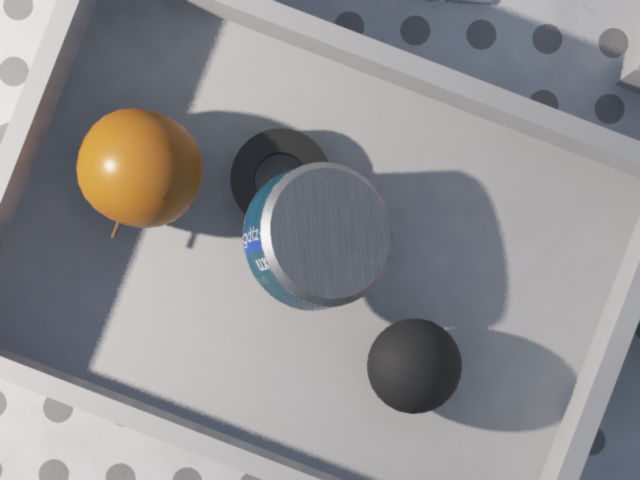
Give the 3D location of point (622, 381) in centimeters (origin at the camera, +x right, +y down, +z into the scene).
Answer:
(18.4, 8.6, 134.6)

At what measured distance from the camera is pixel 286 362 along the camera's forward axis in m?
1.341

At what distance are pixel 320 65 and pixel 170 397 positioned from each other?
0.728ft

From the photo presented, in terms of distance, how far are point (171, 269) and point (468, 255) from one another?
18.1 cm

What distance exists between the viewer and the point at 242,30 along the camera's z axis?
134.8cm

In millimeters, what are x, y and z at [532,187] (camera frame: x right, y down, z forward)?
(130, -32, 1346)

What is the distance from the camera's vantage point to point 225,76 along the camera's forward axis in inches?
53.02

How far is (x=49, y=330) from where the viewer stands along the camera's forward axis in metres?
1.341

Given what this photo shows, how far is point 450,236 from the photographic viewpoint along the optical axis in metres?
1.345

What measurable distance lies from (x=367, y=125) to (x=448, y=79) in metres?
0.087

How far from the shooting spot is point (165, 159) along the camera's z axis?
1275mm

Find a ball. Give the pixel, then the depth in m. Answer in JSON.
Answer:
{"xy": [414, 366], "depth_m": 1.286}

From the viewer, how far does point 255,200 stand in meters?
1.292

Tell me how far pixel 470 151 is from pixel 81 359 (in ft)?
0.881

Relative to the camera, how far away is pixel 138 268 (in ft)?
4.404
